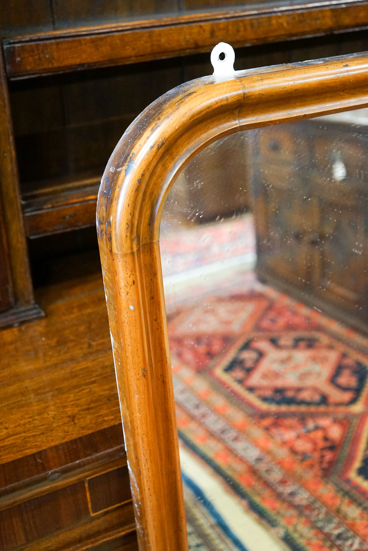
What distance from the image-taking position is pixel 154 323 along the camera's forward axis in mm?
487

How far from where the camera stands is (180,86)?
44 centimetres

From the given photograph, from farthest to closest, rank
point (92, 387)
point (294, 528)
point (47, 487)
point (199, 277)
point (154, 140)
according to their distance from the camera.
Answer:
point (92, 387), point (47, 487), point (294, 528), point (199, 277), point (154, 140)

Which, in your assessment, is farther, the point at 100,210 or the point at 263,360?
the point at 263,360

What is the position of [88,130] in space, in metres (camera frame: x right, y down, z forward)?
(-0.27, -0.41, 1.58)

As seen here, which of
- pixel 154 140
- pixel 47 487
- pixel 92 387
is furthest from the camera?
pixel 92 387

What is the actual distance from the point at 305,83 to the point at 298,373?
31 cm

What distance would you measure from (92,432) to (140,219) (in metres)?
0.58

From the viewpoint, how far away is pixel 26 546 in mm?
835

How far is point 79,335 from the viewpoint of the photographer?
123 centimetres

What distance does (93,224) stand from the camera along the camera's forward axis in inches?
55.5

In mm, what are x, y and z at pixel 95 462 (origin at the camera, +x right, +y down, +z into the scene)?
(-136, 289, 861)

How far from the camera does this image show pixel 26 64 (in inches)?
46.8

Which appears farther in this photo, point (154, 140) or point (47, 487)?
point (47, 487)

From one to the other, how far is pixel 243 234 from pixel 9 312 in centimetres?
90

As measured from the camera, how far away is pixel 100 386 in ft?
3.43

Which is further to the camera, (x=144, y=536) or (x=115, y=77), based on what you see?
(x=115, y=77)

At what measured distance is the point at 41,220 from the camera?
1333 millimetres

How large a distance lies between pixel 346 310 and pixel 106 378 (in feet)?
1.85

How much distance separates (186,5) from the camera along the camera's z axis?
1481 millimetres

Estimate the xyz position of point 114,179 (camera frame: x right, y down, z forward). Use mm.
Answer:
(-53, -74, 428)

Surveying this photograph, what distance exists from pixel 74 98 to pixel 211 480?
122 cm

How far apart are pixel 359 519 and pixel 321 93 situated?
52cm
